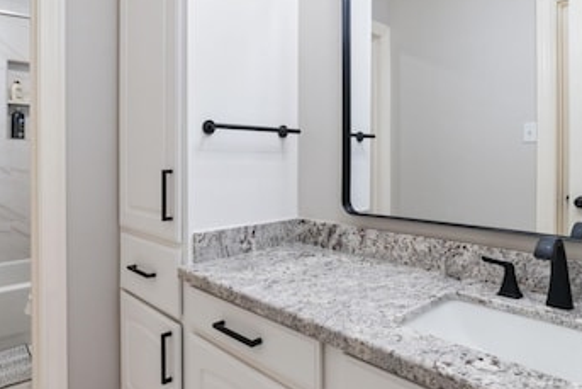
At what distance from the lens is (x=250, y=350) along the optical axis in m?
1.17

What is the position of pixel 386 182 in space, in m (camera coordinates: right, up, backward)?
(0.33, 0.05, -1.56)

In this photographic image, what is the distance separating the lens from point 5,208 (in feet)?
10.1

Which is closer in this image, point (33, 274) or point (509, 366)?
point (509, 366)

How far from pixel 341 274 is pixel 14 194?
2.86 metres

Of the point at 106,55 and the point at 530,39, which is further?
the point at 106,55

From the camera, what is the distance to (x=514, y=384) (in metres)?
0.72

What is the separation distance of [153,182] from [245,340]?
0.73 meters

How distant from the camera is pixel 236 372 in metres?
1.22

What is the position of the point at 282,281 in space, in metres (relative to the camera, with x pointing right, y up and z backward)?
(-0.03, -0.24, -1.26)

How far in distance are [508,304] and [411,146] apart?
591mm

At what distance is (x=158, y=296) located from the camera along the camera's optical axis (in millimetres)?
1570

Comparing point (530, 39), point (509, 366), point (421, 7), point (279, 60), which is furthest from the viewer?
point (279, 60)

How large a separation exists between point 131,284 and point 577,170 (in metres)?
1.56

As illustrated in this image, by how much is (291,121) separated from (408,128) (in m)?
0.47

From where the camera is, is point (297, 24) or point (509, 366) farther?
point (297, 24)

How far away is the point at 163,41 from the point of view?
1466mm

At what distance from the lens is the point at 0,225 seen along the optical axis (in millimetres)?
3075

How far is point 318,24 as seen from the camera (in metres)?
1.69

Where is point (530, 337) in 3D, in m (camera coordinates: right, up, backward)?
(0.55, -0.32, -1.09)

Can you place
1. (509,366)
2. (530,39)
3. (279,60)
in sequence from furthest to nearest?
(279,60) > (530,39) > (509,366)

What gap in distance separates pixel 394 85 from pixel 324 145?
345 mm

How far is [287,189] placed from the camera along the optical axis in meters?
1.77
